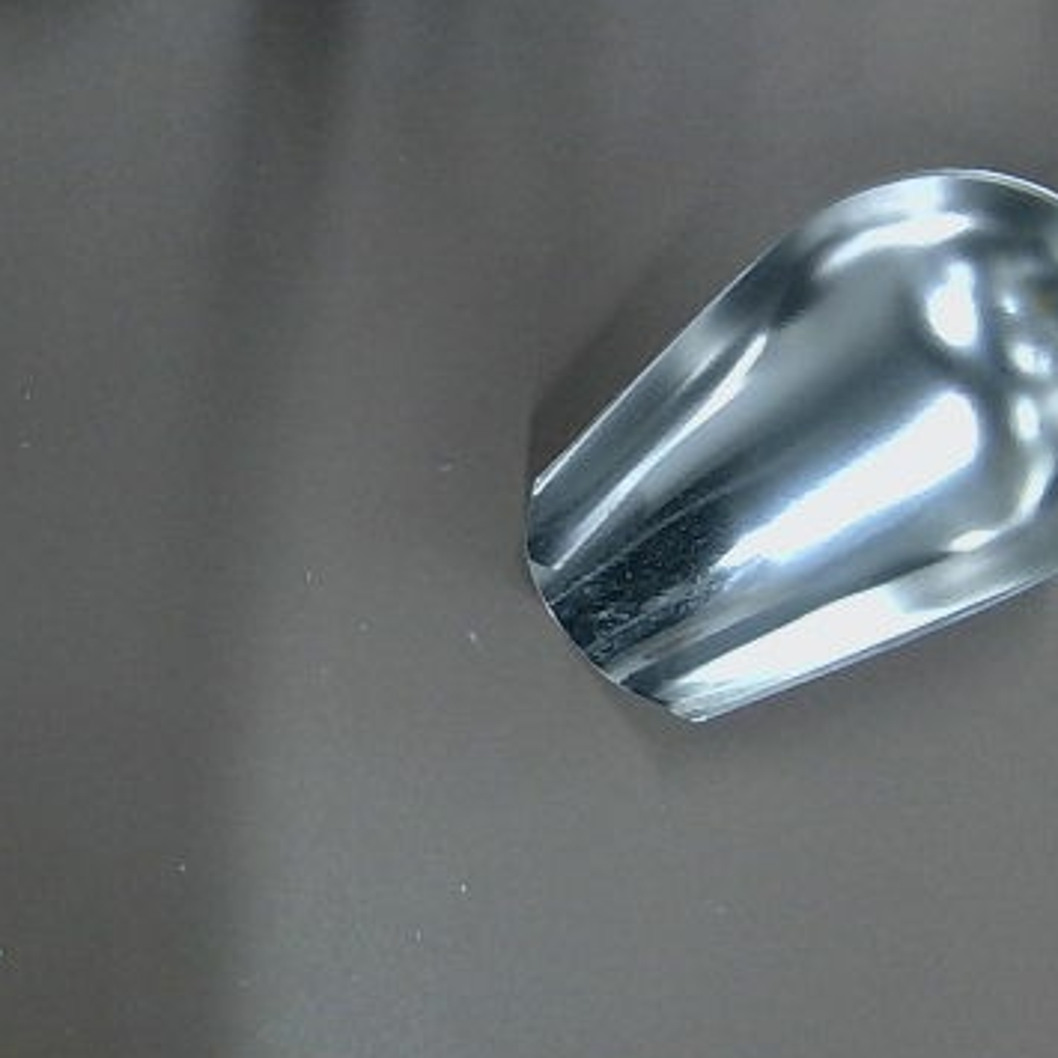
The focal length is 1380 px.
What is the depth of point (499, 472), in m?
0.346
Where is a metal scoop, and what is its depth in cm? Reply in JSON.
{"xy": [913, 412], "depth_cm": 32.3}
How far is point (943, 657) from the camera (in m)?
0.349
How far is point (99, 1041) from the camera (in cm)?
34.7
